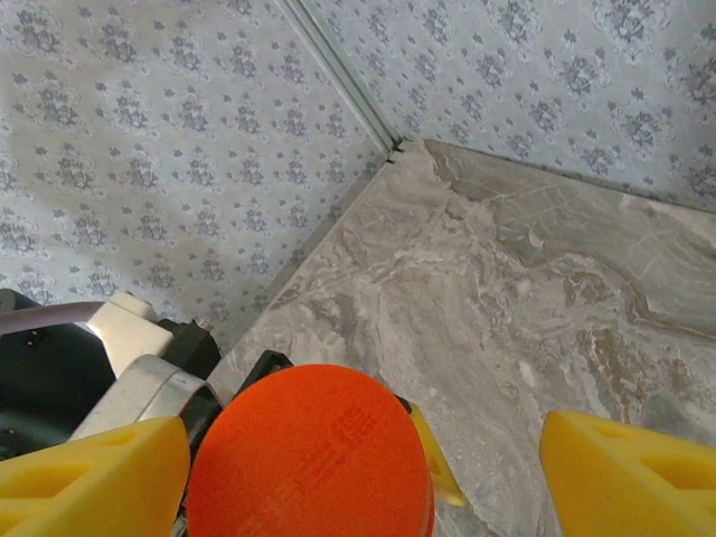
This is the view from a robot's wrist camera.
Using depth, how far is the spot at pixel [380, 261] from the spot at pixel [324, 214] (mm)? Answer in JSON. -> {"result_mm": 228}
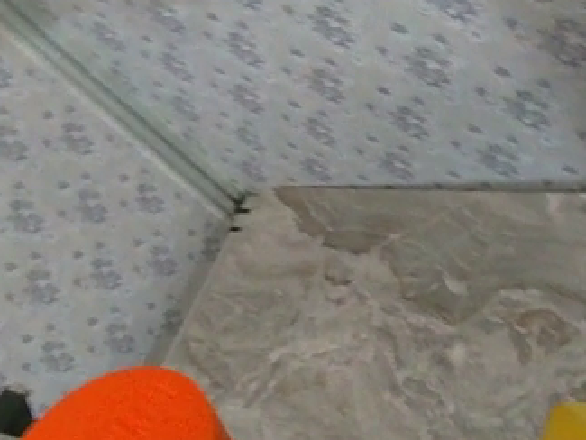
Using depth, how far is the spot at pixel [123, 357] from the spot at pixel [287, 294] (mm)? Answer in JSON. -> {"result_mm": 258}
